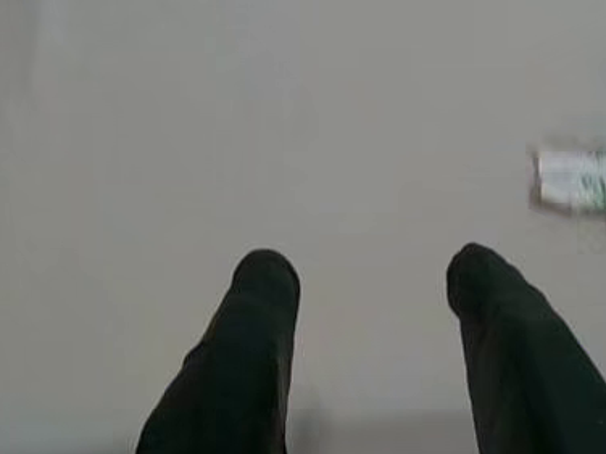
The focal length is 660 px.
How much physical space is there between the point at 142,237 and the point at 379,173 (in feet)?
0.364

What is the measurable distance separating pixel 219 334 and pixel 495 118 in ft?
0.812

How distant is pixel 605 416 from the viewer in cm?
6.6

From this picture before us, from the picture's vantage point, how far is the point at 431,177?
11.38 inches

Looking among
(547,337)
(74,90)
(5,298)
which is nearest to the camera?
(547,337)

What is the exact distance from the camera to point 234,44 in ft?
1.160

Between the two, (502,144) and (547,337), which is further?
(502,144)

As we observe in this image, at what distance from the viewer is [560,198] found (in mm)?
271

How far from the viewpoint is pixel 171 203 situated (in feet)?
1.008

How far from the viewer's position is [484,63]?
31.7cm

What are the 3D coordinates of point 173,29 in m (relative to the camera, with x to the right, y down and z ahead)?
(-0.073, -0.112, 0.366)

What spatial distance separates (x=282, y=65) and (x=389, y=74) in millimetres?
56

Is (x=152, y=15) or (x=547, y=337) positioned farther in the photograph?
(x=152, y=15)

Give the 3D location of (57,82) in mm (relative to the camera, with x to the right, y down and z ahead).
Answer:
(-134, -79, 359)

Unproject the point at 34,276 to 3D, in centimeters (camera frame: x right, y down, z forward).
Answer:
(-11.9, 2.2, 29.9)

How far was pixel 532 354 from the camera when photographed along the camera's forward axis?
74mm

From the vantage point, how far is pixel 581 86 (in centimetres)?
30.0

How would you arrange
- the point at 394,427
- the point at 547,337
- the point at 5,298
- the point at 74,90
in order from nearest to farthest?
the point at 547,337, the point at 394,427, the point at 5,298, the point at 74,90

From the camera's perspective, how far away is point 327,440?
0.828ft

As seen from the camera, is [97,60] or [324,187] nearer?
[324,187]

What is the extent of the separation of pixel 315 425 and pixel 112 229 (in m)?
0.130

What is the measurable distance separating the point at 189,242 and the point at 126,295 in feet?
0.114

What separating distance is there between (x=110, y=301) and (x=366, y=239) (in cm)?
11.3
